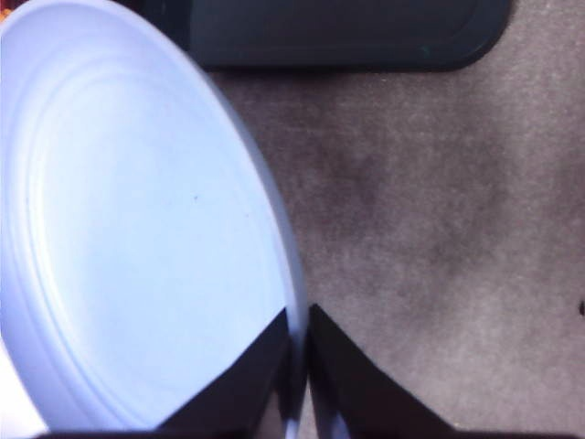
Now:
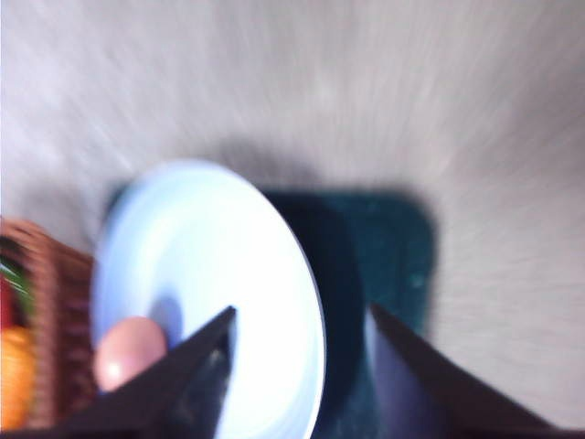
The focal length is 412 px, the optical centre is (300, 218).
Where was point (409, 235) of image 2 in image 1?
out of view
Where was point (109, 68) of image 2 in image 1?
out of view
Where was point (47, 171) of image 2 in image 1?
out of view
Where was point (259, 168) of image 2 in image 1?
out of view
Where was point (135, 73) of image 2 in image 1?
out of view
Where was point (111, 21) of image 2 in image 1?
out of view
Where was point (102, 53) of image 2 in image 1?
out of view
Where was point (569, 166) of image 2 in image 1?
out of view
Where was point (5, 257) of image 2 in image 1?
out of view
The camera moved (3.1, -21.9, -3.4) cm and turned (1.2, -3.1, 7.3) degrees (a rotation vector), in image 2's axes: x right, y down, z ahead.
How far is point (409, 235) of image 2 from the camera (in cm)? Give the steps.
Same point in image 1: out of view, so can't triangulate
Depth ≈ 20.2 cm
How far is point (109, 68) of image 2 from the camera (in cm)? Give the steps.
Same point in image 1: out of view, so can't triangulate
Depth ≈ 34.6 cm
